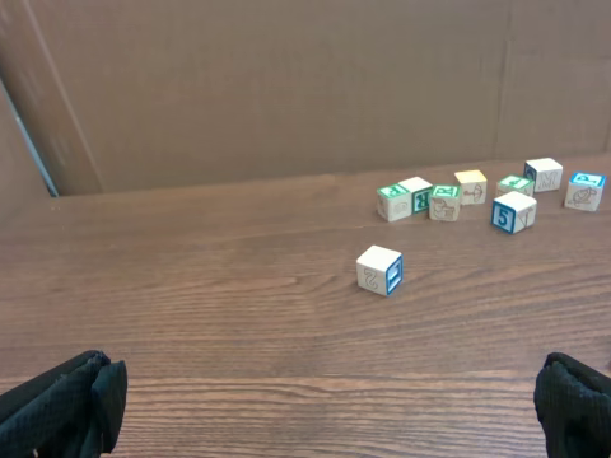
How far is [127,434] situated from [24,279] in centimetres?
29.9

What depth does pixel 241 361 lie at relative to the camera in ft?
1.05

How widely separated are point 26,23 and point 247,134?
14.10 inches

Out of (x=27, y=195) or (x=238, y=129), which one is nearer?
(x=238, y=129)

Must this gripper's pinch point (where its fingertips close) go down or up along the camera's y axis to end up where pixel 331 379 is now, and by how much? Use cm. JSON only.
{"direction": "down", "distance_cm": 7.4}

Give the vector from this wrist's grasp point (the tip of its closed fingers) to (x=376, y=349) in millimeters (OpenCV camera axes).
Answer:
(52, 58, 218)

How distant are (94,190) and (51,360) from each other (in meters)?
0.45

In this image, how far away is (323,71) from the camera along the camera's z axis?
0.56 m

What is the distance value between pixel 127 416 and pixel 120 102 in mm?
504

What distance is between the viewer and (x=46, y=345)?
0.37 metres

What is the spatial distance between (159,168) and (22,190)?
235 millimetres

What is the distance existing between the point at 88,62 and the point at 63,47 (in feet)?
0.14

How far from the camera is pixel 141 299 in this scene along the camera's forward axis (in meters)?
0.41

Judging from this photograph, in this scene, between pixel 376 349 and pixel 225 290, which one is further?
pixel 225 290

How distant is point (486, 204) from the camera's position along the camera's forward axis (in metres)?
0.47

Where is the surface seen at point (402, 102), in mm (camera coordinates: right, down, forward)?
(134, -174, 563)

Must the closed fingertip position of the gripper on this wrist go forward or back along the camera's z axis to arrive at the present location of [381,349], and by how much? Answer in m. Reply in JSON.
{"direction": "forward", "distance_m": 0.217}

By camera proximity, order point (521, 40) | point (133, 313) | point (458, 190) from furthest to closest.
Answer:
1. point (521, 40)
2. point (458, 190)
3. point (133, 313)

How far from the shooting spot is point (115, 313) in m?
0.40

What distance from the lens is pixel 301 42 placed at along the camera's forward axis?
54.5 cm

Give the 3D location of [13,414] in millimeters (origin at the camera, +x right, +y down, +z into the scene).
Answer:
(-49, 31, 70)

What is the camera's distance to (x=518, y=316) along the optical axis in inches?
12.57

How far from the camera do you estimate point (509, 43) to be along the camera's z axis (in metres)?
0.51

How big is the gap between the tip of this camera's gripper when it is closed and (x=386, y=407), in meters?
0.20

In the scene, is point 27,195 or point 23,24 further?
point 27,195

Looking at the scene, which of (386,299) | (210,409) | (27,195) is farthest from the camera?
(27,195)

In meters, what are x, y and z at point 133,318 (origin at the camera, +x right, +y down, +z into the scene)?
(-0.160, 0.084, 0.388)
